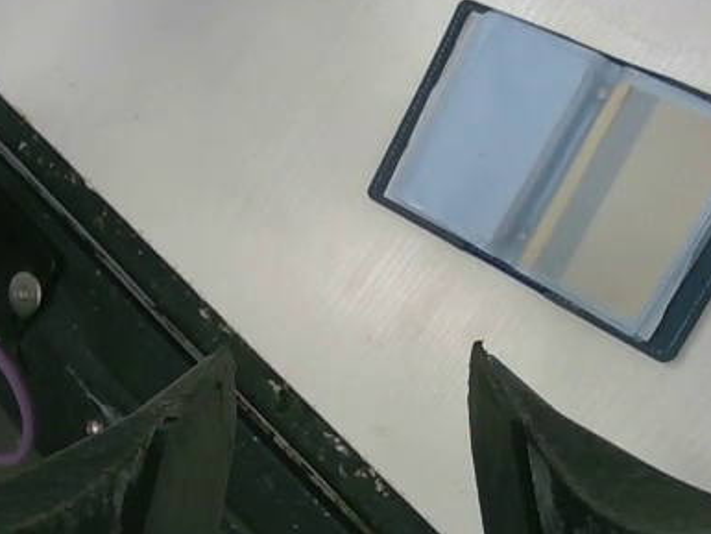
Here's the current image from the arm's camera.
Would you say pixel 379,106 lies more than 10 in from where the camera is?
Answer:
yes
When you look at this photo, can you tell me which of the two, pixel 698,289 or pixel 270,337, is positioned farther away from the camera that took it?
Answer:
pixel 270,337
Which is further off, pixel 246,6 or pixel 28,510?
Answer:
pixel 246,6
